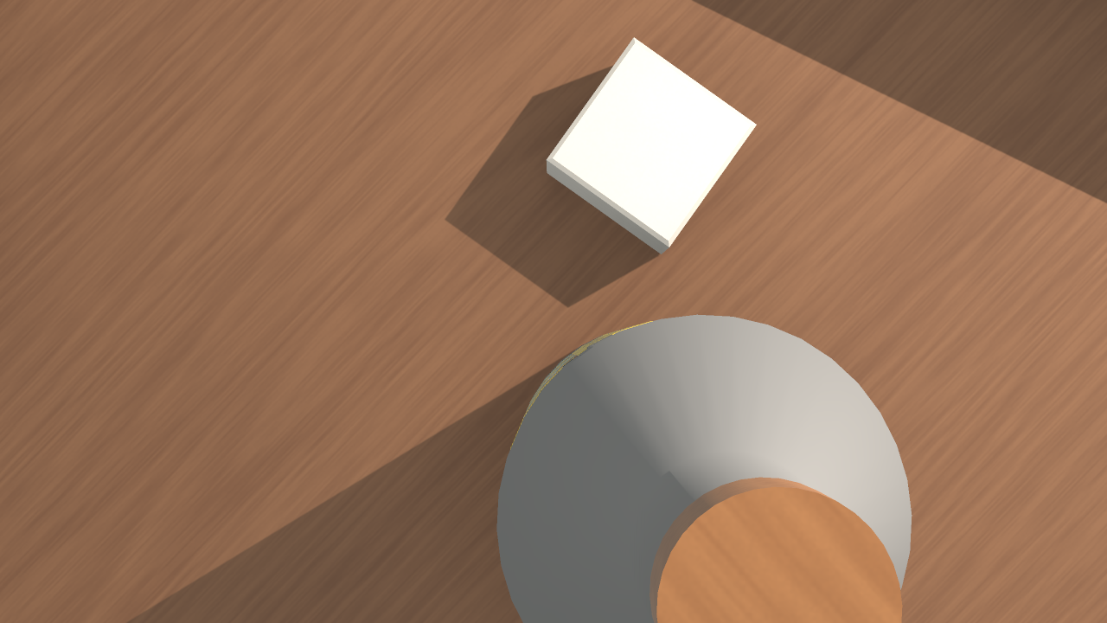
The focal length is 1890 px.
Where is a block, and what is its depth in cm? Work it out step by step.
Position in the image: (649, 146)
Edge pixels: (602, 211), (695, 81)
Size in the image = √((695 - 602)² + (211 - 81)²) = 160 px
Real size ≈ 4.2 cm
Depth = focal length × real size / size in the image = 1890 × 4.2 / 160 = 49.6 cm
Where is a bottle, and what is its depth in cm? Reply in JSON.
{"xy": [700, 485], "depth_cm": 26.2}
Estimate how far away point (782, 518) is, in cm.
23.0
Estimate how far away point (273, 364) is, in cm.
53.2
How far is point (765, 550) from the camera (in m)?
0.23
